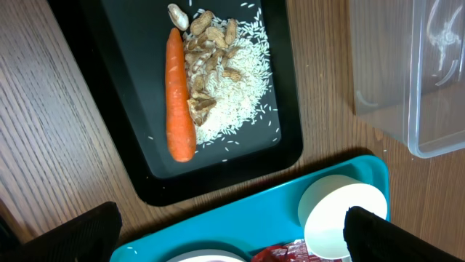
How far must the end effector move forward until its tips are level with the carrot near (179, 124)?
Roughly 5.9 in ahead of the tips.
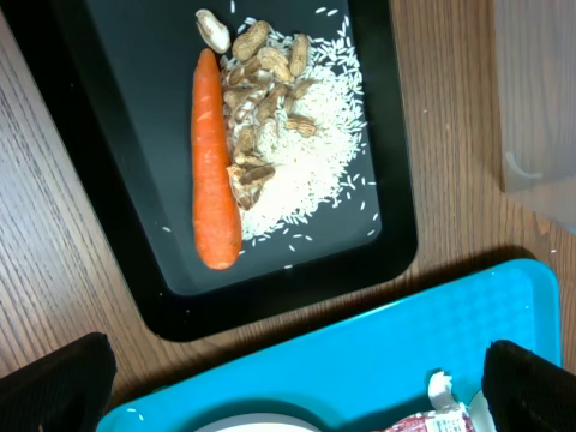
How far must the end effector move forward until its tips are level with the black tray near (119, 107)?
Roughly 6.7 in ahead of the tips.
